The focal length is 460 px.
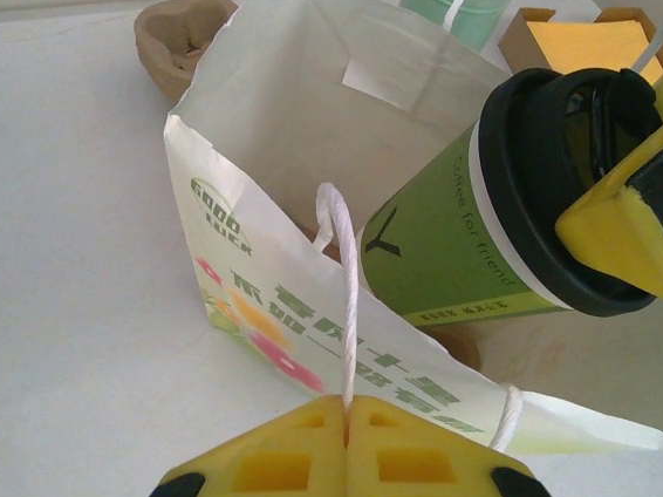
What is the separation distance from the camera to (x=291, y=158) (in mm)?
330

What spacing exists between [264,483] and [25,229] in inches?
16.56

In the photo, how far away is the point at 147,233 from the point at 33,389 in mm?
151

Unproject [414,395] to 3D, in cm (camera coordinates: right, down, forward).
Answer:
(3.3, 5.9, 18.3)

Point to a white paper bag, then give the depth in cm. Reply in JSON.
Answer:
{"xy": [293, 121], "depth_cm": 29.9}

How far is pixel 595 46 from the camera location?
1.988ft

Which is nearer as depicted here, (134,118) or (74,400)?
(74,400)

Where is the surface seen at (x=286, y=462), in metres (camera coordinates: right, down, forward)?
(-0.007, 0.034, 0.073)

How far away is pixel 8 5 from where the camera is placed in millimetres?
522

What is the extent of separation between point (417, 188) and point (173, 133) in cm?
9.5

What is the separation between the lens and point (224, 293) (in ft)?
0.881

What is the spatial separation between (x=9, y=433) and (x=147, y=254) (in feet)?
0.539

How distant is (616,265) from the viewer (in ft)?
0.373

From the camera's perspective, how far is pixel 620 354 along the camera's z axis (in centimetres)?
20.8

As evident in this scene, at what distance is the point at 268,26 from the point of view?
222 mm

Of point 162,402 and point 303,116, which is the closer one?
point 303,116

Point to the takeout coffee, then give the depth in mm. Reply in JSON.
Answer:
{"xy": [457, 245], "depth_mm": 157}

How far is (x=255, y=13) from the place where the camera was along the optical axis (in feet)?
0.692

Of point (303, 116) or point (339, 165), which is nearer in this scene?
point (303, 116)
